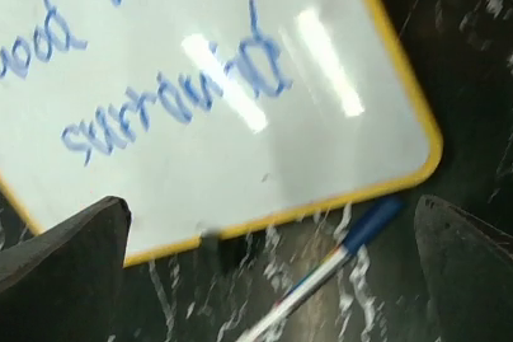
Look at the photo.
Question: Is the whiteboard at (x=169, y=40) on the gripper's line, within 3 cm?
Answer: no

Question: Relative to my gripper, is the marker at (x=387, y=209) on the left or the right?
Answer: right

Question: How far must I push the gripper forward so the fingertips line up with the marker?
Answer: 8.1 cm

Question: How far is the whiteboard in front of your fingers, counting only the direction they point?
Answer: 13.0 cm

